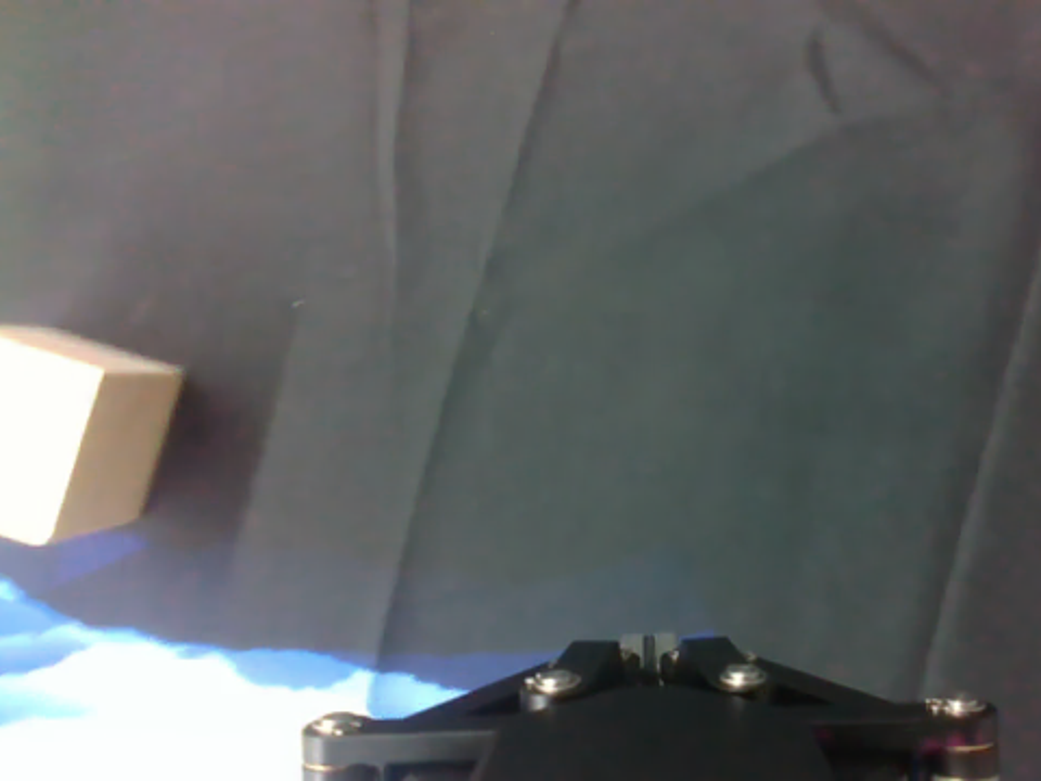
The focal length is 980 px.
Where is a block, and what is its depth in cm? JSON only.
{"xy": [70, 400], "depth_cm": 33.1}
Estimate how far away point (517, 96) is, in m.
0.386
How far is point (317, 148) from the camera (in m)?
0.386
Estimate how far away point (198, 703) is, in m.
0.388
